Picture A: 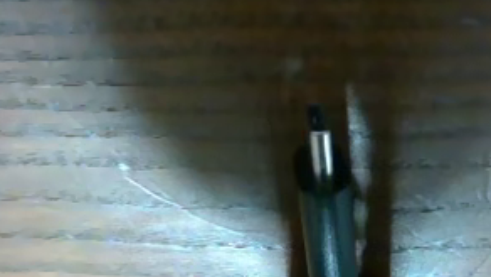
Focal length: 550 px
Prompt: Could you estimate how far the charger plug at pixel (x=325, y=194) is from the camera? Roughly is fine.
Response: It's about 72 mm away.

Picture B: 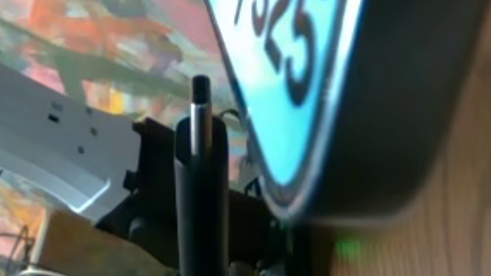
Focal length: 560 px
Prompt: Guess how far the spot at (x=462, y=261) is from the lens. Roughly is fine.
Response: The depth is 329 mm.

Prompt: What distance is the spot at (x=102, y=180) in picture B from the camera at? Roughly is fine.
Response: Somewhere near 371 mm.

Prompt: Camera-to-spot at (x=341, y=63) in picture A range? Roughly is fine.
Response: It's 63 mm away.

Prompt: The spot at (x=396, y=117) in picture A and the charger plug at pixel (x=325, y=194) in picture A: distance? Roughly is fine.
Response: roughly 14 mm

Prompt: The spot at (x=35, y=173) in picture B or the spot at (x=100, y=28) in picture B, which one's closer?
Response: I'd say the spot at (x=35, y=173) in picture B.

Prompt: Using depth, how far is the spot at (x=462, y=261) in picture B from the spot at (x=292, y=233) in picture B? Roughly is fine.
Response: Around 145 mm.

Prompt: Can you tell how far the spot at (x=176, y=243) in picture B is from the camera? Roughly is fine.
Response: Roughly 407 mm from the viewpoint.

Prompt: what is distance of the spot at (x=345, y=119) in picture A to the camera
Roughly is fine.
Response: Approximately 68 mm.

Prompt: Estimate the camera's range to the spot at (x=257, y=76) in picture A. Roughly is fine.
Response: The depth is 66 mm.

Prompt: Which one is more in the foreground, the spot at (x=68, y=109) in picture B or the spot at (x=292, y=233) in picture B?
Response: the spot at (x=68, y=109) in picture B

